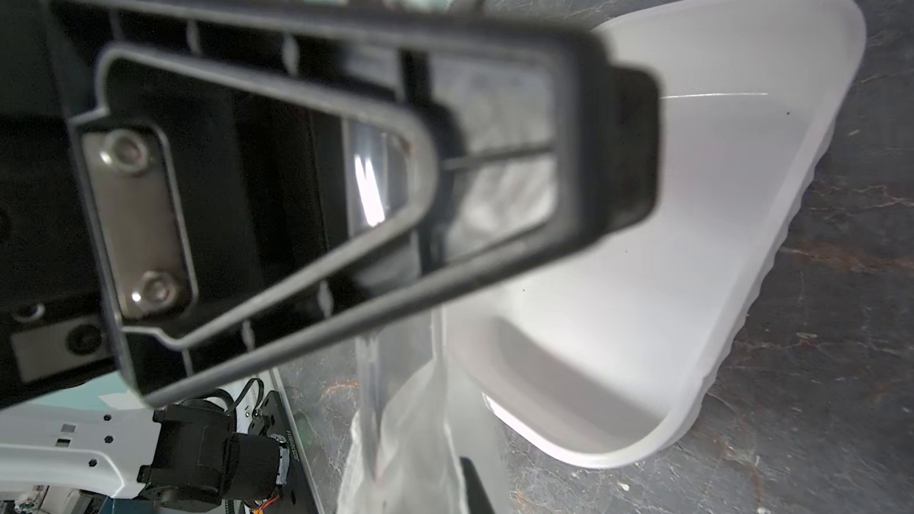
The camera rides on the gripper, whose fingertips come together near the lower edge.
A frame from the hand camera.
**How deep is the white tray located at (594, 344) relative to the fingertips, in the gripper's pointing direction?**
14.9 centimeters.

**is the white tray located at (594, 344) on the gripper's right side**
Yep.

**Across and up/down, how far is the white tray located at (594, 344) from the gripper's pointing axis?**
Right: 12.3 centimeters and down: 6.5 centimeters.

